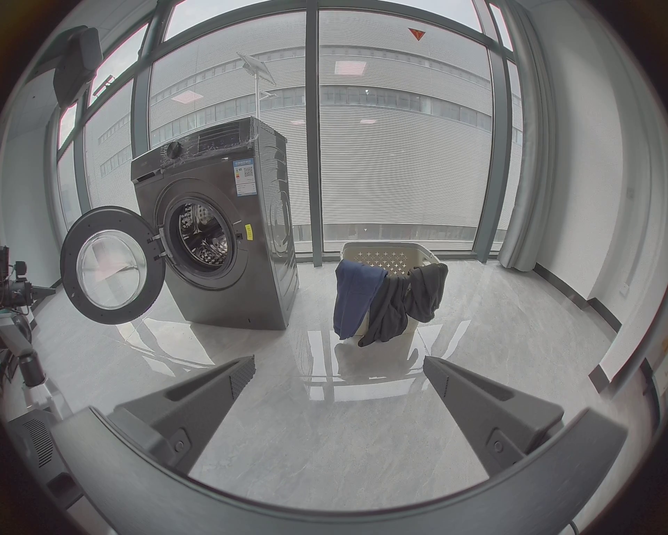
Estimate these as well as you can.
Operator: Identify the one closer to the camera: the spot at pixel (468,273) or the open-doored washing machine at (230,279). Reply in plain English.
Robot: Of the open-doored washing machine at (230,279) and the spot at pixel (468,273), the one nearer the lens is the open-doored washing machine at (230,279).
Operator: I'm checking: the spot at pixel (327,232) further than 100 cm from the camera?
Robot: Yes.
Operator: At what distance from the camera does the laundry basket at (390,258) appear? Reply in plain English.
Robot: In camera coordinates, the laundry basket at (390,258) has a depth of 84.4 cm.
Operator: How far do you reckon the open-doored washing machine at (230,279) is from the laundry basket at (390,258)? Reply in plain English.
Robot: The distance separating the open-doored washing machine at (230,279) and the laundry basket at (390,258) is roughly 71.1 cm.
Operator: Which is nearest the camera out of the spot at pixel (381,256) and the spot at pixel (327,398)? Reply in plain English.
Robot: Looking at the spot at pixel (381,256) and the spot at pixel (327,398), the camera sits closer to the spot at pixel (327,398).
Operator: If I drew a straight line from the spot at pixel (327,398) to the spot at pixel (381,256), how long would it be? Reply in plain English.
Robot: The estimated distance from the spot at pixel (381,256) to the spot at pixel (327,398) is 63.4 cm.
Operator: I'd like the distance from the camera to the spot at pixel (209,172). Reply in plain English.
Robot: The photo places the spot at pixel (209,172) at a depth of 46.2 cm.
